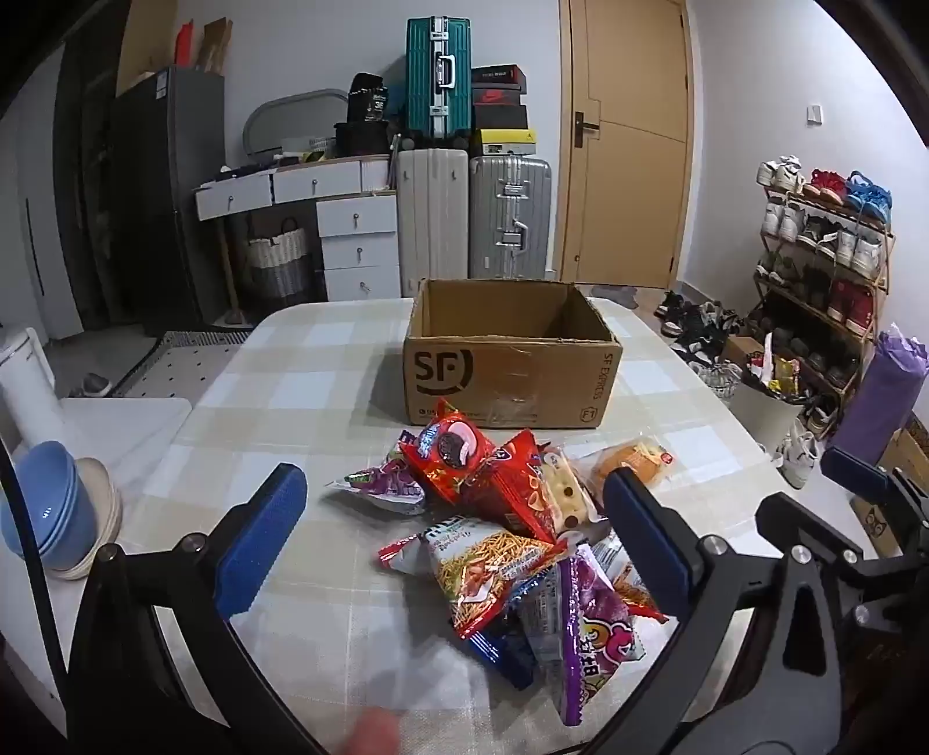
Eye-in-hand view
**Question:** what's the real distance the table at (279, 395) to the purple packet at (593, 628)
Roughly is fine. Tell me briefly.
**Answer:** 406 mm or so.

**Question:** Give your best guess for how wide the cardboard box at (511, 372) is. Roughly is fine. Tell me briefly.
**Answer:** Approximately 200 mm.

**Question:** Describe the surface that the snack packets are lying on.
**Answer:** They are on a table covered with a pale checked cloth.

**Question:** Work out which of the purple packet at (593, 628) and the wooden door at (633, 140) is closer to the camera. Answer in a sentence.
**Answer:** I'd say the purple packet.

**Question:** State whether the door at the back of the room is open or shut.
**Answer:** The door is shut.

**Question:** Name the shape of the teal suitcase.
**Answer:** Upright rectangular box

